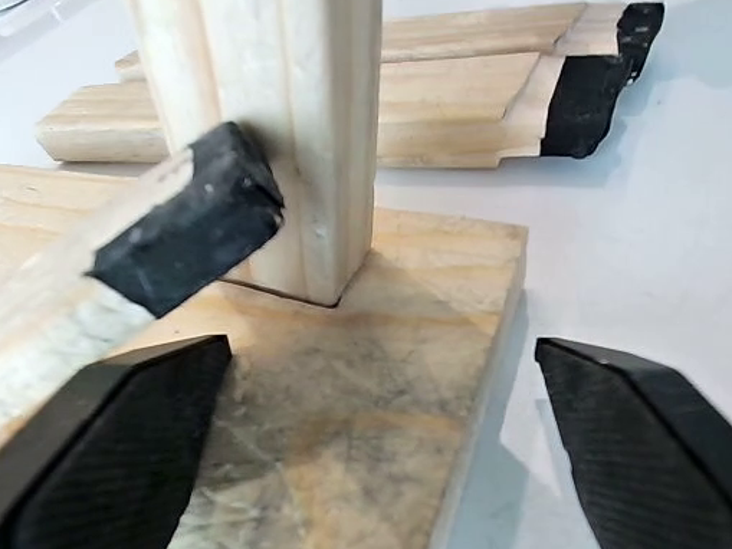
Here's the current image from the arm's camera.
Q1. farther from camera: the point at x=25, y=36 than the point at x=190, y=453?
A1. yes

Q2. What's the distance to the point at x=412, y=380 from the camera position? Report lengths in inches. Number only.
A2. 3.4

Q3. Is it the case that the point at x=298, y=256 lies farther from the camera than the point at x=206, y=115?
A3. yes

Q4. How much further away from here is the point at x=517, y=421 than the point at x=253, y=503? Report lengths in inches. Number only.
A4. 1.1

